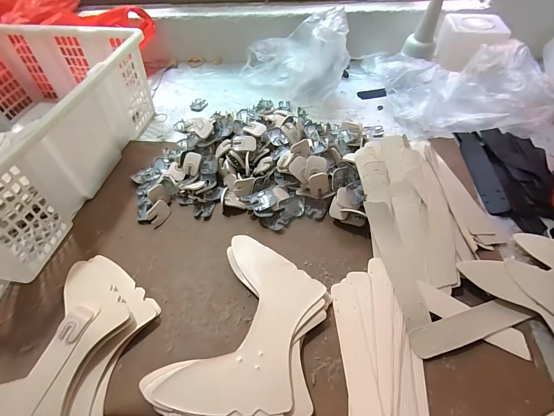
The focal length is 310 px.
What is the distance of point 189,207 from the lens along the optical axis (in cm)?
51.0

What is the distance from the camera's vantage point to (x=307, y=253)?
0.45m

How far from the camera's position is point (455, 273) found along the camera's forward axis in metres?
0.40

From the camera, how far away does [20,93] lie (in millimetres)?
677

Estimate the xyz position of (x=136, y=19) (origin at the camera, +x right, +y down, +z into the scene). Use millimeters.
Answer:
(-342, -459, 731)

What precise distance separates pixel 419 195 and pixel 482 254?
0.408 ft

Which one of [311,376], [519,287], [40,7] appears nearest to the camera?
[311,376]

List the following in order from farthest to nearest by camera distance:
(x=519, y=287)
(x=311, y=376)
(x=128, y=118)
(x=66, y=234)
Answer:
(x=128, y=118), (x=66, y=234), (x=519, y=287), (x=311, y=376)

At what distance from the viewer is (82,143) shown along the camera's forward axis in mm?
465

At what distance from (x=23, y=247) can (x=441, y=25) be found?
927 mm

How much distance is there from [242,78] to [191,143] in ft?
0.98

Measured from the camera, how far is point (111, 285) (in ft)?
1.34

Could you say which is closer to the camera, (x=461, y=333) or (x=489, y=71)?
(x=461, y=333)

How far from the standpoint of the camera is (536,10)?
2.218 ft

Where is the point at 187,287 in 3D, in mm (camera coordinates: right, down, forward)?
(-125, 111, 424)

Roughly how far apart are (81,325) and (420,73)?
2.315 feet

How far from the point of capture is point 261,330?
1.200 feet

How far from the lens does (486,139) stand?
0.58m

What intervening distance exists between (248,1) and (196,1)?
5.20 inches

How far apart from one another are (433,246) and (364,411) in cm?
21.9

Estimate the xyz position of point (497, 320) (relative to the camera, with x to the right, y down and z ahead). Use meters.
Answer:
(0.268, 0.136, 0.377)

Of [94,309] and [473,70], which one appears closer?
[94,309]

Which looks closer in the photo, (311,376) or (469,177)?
(311,376)
